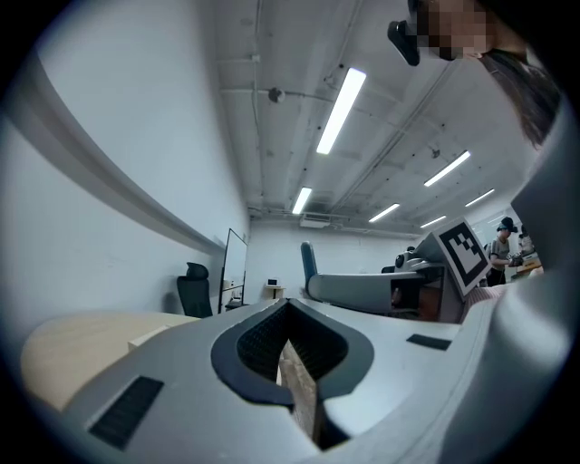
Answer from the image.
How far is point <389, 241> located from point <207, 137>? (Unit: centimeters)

700.5 centimeters or so.

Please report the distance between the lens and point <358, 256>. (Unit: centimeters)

About 484.6 centimeters from the camera.

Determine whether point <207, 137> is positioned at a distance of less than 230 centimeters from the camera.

Yes

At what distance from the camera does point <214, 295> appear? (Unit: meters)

About 2.077 meters from the camera.

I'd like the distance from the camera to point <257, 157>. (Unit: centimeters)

Roughly 216.2 centimeters.

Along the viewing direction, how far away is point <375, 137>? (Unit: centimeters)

About 199.5 centimeters from the camera.

